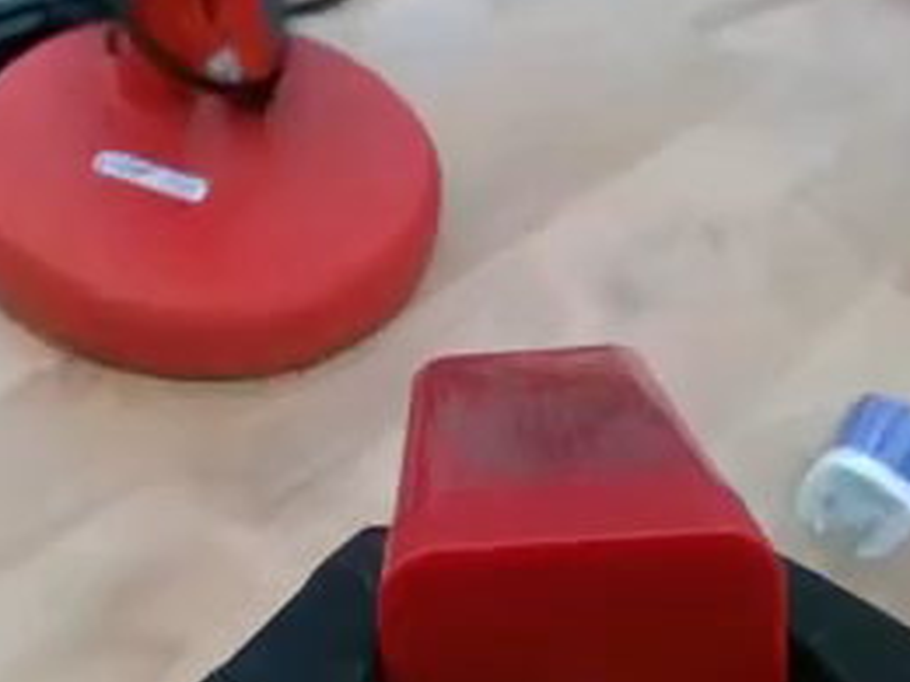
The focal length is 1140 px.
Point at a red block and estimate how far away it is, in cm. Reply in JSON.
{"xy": [582, 571], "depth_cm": 7.3}
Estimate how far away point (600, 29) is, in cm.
47.8
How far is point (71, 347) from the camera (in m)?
0.313
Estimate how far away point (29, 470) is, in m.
0.286
